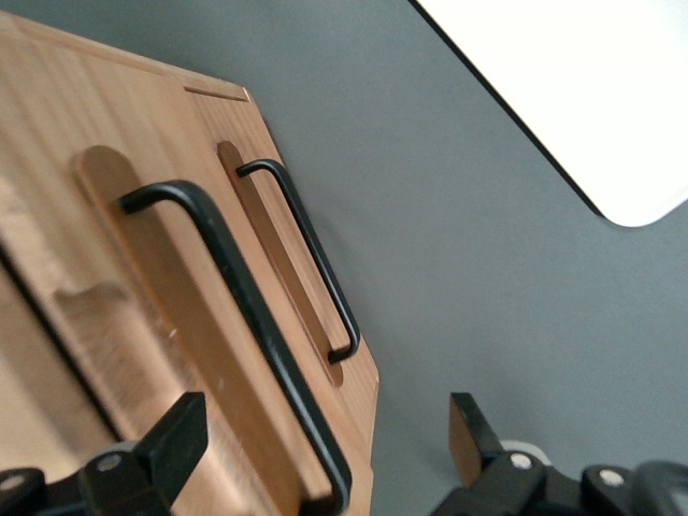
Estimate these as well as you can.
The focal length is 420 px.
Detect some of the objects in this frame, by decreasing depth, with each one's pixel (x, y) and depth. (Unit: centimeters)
white rectangular panel: [602, 84]; 36.0 cm
wooden cabinet: [109, 315]; 13.9 cm

